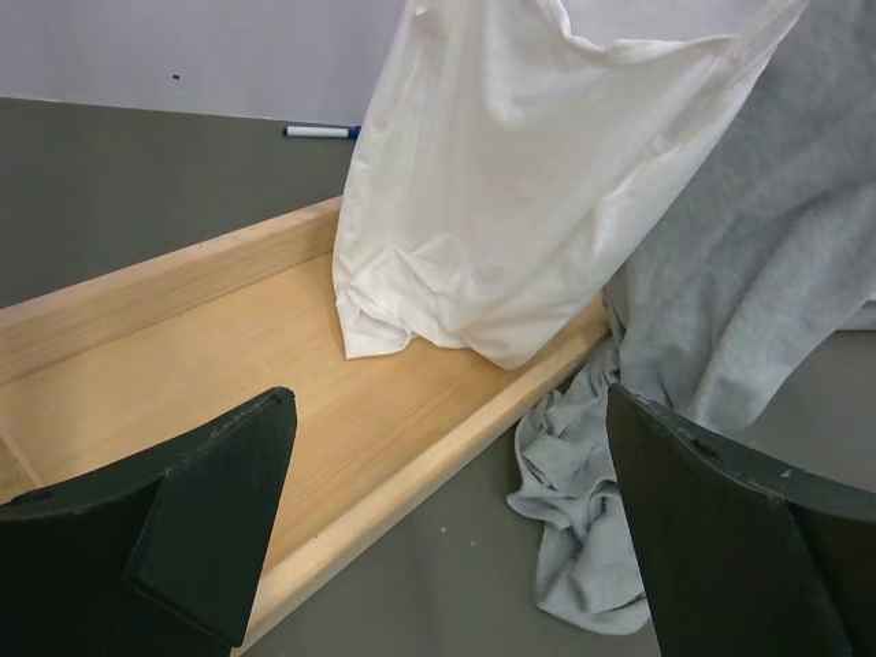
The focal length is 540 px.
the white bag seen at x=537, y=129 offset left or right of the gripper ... 5.2 cm to the right.
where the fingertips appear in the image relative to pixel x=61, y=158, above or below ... Below.
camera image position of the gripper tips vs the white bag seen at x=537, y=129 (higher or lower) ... Lower.
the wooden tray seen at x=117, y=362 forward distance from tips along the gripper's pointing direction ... 13.0 cm.
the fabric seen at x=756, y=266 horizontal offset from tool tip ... 18.2 cm to the right.
